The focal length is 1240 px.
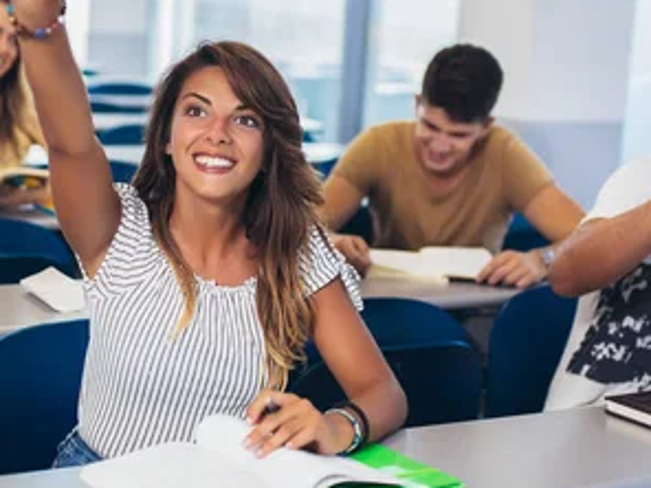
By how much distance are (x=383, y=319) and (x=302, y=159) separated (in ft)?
1.72

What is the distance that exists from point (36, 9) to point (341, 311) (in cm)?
66

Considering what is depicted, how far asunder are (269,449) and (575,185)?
3.28 metres

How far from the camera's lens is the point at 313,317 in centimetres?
196

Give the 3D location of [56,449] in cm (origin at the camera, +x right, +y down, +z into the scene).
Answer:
(-48, 37, 223)

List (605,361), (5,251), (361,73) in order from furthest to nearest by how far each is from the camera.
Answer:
1. (361,73)
2. (5,251)
3. (605,361)

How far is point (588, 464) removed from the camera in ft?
5.65

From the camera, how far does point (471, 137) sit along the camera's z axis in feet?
10.6

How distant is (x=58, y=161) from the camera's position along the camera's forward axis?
6.12ft

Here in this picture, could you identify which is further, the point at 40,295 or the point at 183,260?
the point at 40,295

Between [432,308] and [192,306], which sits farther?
[432,308]

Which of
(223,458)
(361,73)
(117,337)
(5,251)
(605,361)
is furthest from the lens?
(361,73)

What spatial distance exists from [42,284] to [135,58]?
22.5ft

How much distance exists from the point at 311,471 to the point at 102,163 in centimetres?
65

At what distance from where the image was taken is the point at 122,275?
6.29 ft

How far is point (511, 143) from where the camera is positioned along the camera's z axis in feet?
11.2

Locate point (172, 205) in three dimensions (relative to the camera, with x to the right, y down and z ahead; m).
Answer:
(-0.25, -0.06, 2.02)

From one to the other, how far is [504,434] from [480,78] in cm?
151

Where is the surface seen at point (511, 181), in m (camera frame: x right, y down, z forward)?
(0.51, -0.17, 3.41)

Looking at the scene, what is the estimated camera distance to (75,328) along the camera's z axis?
2.21 metres

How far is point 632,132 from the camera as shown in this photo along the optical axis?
4.85m

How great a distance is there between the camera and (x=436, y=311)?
8.06ft
